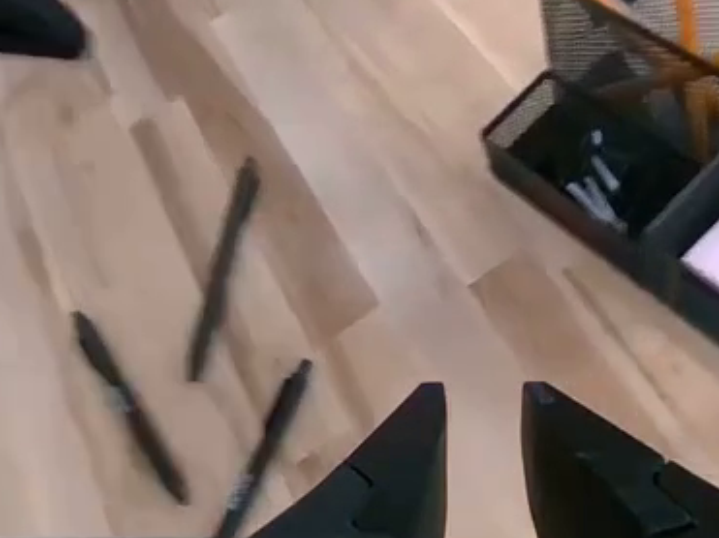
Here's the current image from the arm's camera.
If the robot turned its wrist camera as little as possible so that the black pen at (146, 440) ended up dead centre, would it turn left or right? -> left
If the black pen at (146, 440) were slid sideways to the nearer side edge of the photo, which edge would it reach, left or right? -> left
